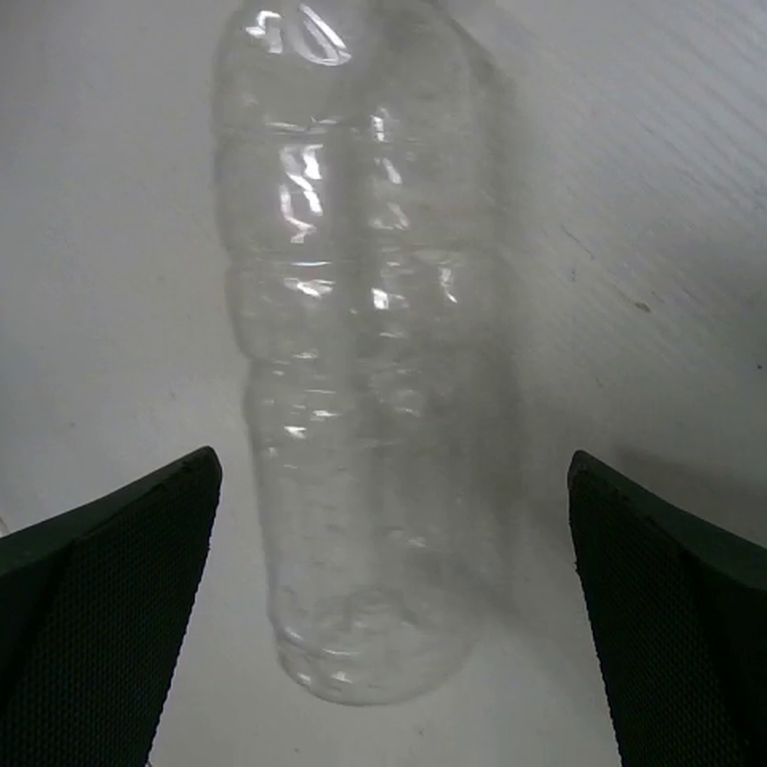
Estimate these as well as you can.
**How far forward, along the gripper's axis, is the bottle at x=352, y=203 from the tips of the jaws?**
about 9.0 centimeters

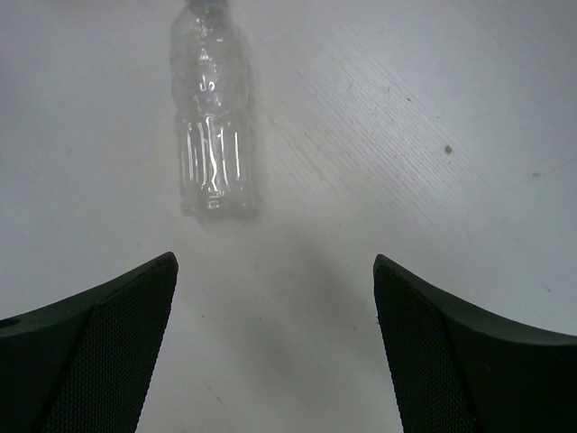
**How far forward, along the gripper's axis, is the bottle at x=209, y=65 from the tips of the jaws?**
about 24.9 centimeters

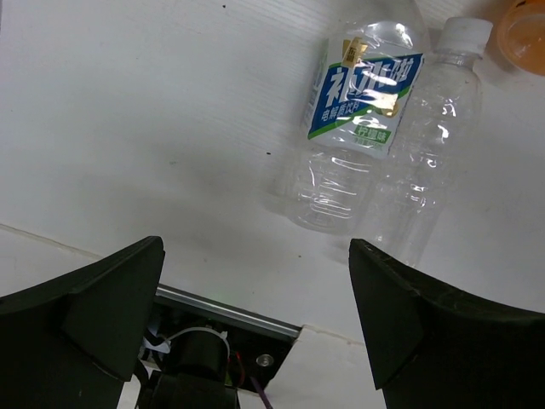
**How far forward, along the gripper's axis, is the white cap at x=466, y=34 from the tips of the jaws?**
about 14.8 centimeters

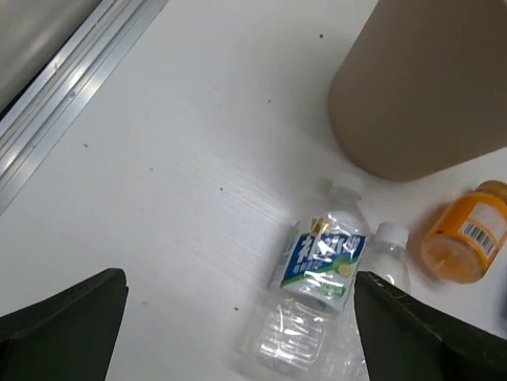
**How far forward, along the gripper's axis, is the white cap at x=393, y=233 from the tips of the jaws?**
about 16.6 centimeters

